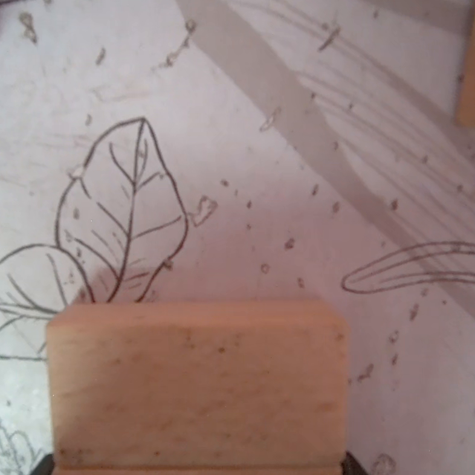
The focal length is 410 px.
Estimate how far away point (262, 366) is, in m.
0.080
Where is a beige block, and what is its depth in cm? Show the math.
Pixel: (180, 385)
Opposite edges: (50, 385), (346, 383)
Apparent span = sqrt((346 - 50)^2 + (385 - 383)^2) = 296 px
Real span ≈ 5.9 cm
Depth = focal length * real span / apparent span = 410 * 5.9 / 296 = 8.2 cm
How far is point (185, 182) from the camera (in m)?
0.091
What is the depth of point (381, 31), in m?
0.086
